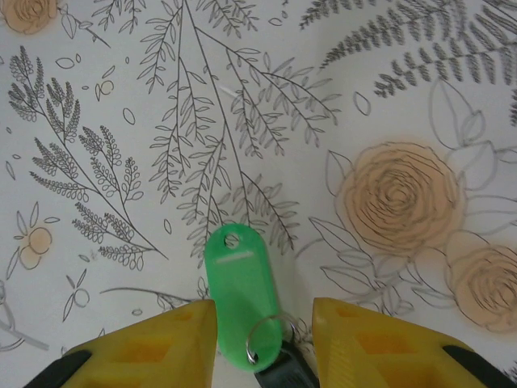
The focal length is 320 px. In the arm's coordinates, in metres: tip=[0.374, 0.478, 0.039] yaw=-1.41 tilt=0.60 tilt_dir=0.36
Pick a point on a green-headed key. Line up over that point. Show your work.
Green-headed key: pixel (241, 283)
Where the gripper would land: (268, 307)
Offset right in the picture ≈ -0.010 m
Offset up in the picture ≈ 0.008 m
Picture right, in the arm's axes = (cos(yaw), sin(yaw)) = (cos(-1.41), sin(-1.41)) = (0.160, -0.987)
Picture up, in the arm's axes = (-sin(yaw), cos(yaw)) = (0.987, 0.160)
Move = offset right · picture right + offset up · picture up = -0.010 · (0.160, -0.987) + 0.008 · (0.987, 0.160) = (0.006, 0.011) m
New position = tip + move = (0.374, 0.478) + (0.006, 0.011) = (0.380, 0.489) m
Length of the move = √(0.006² + 0.011²) = 0.013 m
Lined up already (within 0.02 m)? 0.013 < 0.02, so yes
